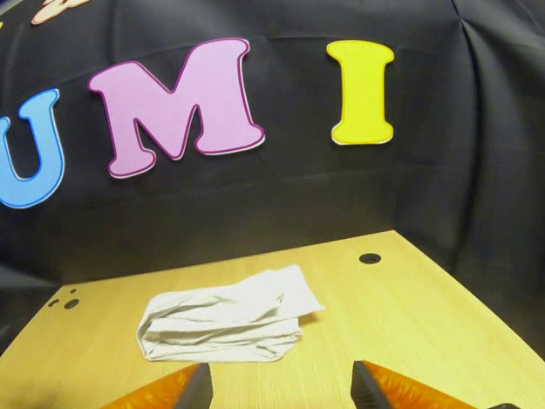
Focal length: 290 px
Prompt: Determine the distance from pixel (439, 187) to pixel (67, 177). I need it in cm.
Response: 99.4

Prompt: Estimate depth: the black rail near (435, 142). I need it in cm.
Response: not visible

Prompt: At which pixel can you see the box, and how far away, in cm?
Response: no box in this image

Prompt: What depth would a depth sensor at the camera report for pixel (141, 257)? I need it in cm.
Response: 70.1

